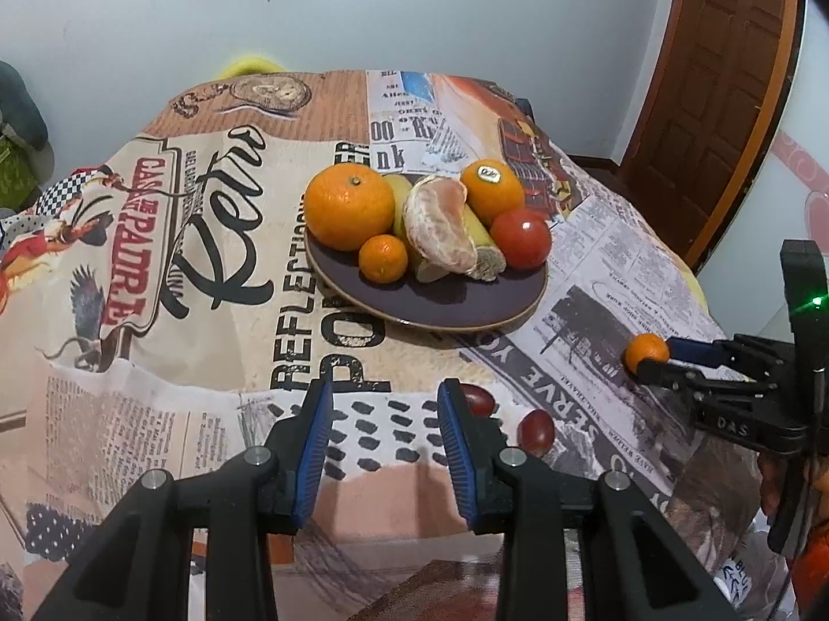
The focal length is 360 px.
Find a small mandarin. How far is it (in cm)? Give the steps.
Position in the image: (383, 257)
Endpoints: (357, 259), (408, 259)
Apparent span = 408 - 357 = 51 px
Physical span ≈ 3.4 cm
Distance from the camera = focal length · physical span / apparent span = 360 · 3.4 / 51 = 24.0 cm
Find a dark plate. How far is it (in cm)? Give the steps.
Position in the image: (444, 302)
Endpoints: (315, 273), (536, 305)
Apparent span = √((536 - 315)² + (305 - 273)²) = 223 px
Physical span ≈ 15.4 cm
Distance from the camera = focal length · physical span / apparent span = 360 · 15.4 / 223 = 24.9 cm
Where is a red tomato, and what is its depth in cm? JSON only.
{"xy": [520, 238], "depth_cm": 25.0}
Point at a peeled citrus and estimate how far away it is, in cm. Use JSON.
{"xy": [436, 232], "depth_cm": 21.7}
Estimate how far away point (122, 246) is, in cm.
23.3
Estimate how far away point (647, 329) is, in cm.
25.3
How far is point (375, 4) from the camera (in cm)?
95.7
